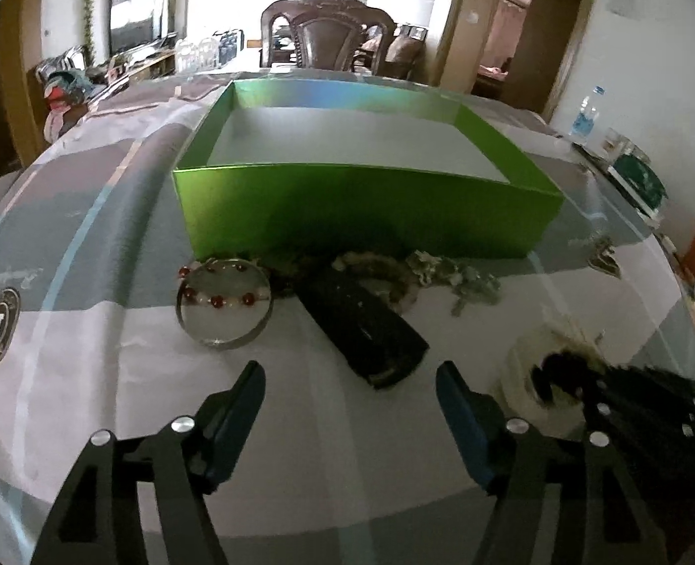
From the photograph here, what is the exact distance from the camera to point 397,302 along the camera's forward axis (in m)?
0.191

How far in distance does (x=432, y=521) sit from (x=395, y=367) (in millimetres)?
83

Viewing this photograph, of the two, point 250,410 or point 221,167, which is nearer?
point 250,410

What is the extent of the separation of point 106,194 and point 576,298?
46.8 cm

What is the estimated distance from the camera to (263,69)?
56.6 centimetres

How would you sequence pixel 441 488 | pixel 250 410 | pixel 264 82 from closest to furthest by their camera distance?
pixel 250 410, pixel 441 488, pixel 264 82

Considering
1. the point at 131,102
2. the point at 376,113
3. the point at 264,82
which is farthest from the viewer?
the point at 131,102

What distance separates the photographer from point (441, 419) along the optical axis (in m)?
0.147

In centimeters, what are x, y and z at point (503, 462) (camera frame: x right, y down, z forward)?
(4.1, 4.7, 6.2)

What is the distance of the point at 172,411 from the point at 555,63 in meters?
3.370

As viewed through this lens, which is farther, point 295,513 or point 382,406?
point 382,406

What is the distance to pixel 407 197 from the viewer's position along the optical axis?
0.573ft

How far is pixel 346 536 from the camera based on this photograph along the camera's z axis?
0.339 feet

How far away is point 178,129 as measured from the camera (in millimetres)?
307

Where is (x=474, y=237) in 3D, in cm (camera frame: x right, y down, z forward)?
(9.4, -3.3, 21.2)

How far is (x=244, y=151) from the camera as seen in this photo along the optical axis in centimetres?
27.1

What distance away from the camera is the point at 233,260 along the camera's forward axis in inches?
7.33

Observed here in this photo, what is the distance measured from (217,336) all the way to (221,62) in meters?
4.964

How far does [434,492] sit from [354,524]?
43mm

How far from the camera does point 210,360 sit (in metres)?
0.150

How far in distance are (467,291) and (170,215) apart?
0.787 feet

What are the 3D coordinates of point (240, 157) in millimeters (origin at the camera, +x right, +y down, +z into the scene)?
(-102, -120, 263)

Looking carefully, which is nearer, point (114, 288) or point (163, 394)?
point (163, 394)
